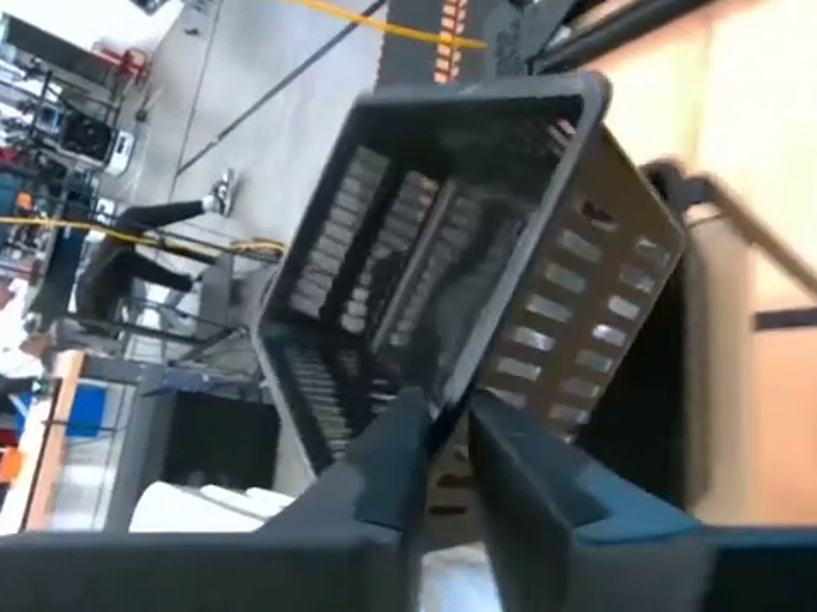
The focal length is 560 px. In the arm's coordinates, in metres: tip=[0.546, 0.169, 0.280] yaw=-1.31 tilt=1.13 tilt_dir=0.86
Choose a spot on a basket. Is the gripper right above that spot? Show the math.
Basket: at (486, 248)
Going straight down, the gripper lands at: (739, 490)
Error right in the picture ≈ -0.032 m
Error up in the picture ≈ 0.079 m
Picture right, in the arm's axes = (cos(yaw), sin(yaw)) = (cos(-1.31), sin(-1.31)) = (0.258, -0.966)
Picture up, in the arm's axes = (-sin(yaw), cos(yaw)) = (0.966, 0.258)
Move = error right * picture right + error up * picture up = -0.032 * (0.258, -0.966) + 0.079 * (0.966, 0.258) = (0.068, 0.051) m
Goal = tip + move = (0.546, 0.169) + (0.068, 0.051) = (0.614, 0.220) m
Distance to move = sqrt(0.068^2 + 0.051^2) = 0.085 m
Lined up (within 0.02 m)? 0.085 >= 0.02, so no
